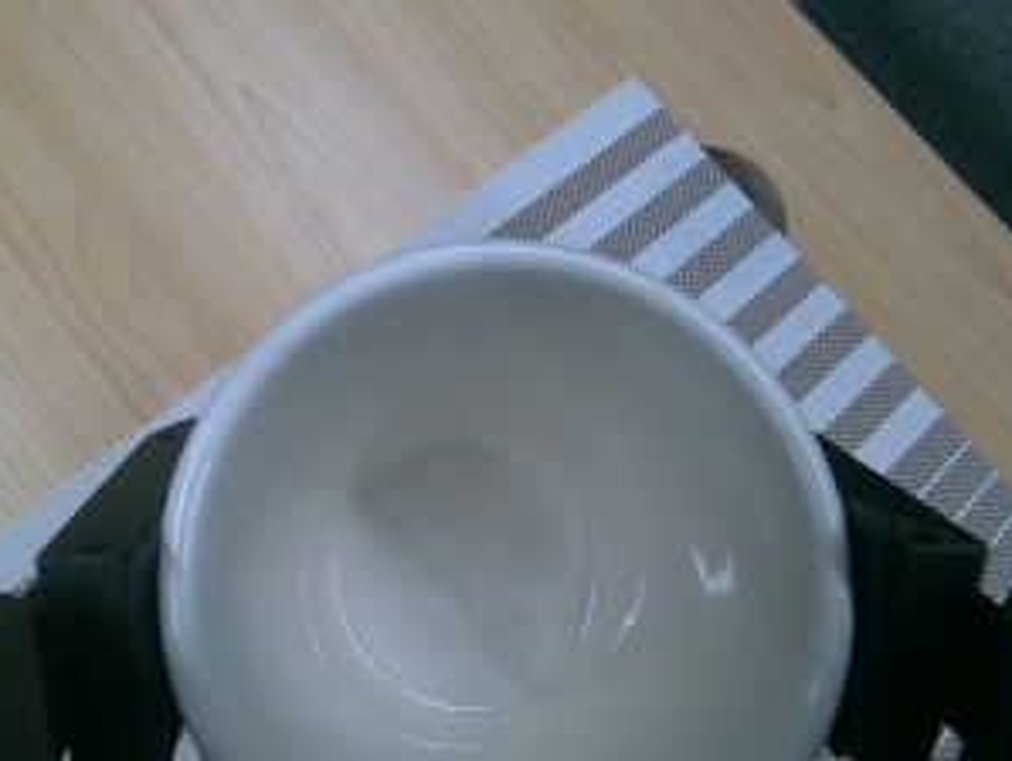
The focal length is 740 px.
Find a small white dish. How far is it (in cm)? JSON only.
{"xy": [507, 582], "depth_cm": 9.4}
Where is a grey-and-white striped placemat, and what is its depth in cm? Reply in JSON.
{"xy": [616, 191], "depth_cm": 24.1}
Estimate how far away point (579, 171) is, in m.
0.241
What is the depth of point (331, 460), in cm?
8.9
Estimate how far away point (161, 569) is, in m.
0.073
